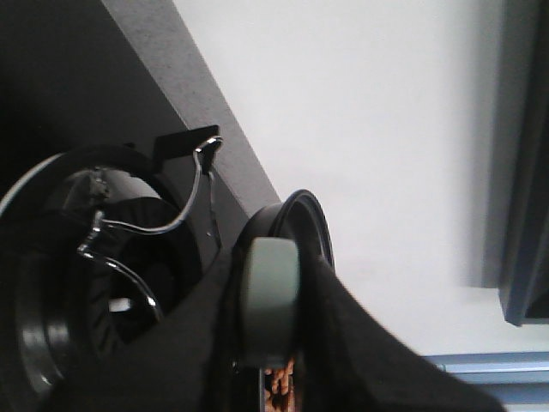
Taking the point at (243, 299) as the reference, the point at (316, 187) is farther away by forty-nine centimetres.
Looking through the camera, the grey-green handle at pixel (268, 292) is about ten centimetres away.
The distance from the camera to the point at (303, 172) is fifty-seven centimetres.
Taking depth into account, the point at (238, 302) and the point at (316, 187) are forty-nine centimetres apart.
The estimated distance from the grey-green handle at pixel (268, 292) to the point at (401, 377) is five centimetres.
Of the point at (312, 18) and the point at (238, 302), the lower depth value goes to the point at (238, 302).
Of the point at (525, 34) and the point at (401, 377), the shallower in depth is the point at (401, 377).
